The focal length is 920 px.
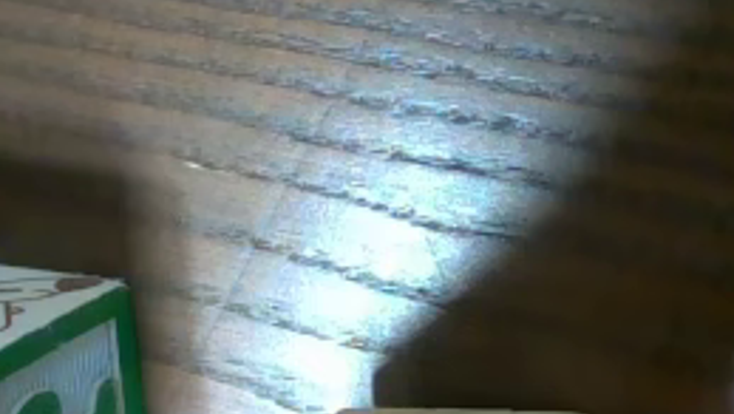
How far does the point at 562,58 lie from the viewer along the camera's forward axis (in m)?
0.09

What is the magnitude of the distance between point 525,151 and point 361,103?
1.8 cm

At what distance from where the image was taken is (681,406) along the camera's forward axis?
9.4 cm

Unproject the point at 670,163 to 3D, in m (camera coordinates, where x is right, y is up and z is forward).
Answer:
(0.030, 0.004, 0.088)

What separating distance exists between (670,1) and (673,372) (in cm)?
3.8

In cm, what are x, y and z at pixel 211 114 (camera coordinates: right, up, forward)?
(-1.7, 1.0, 10.6)

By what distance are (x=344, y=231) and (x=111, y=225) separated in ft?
0.10

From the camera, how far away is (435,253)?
10.0 cm

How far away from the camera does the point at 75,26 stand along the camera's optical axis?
0.359ft

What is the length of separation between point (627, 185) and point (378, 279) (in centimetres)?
3.0

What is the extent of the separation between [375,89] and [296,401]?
0.04 meters

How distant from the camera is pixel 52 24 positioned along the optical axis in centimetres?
11.0

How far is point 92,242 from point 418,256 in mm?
43

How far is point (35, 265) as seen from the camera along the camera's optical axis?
12.1cm

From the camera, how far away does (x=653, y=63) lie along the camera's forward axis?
86 mm

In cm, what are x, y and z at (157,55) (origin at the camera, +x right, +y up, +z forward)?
(-2.3, 1.7, 10.6)

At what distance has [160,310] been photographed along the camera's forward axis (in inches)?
4.57

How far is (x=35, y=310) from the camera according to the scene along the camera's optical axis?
0.11 m
